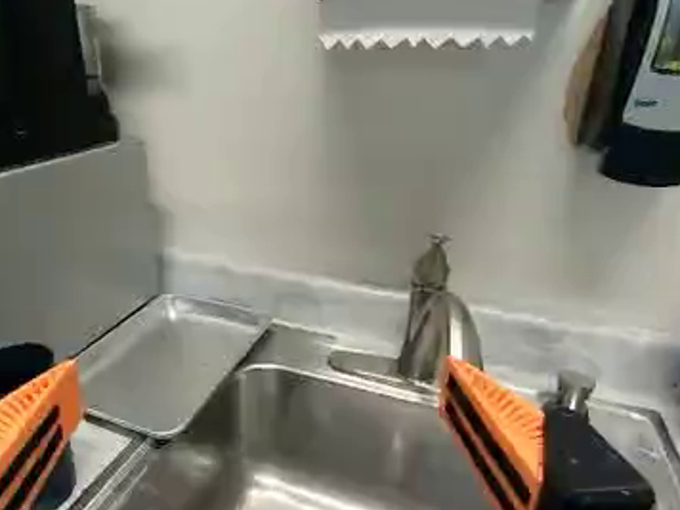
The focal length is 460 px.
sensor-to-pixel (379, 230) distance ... 71.1cm
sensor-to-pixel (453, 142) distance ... 64.5cm
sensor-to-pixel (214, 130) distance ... 71.5cm
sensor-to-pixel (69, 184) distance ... 53.6cm
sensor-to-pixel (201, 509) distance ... 58.3cm
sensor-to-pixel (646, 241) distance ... 63.5cm
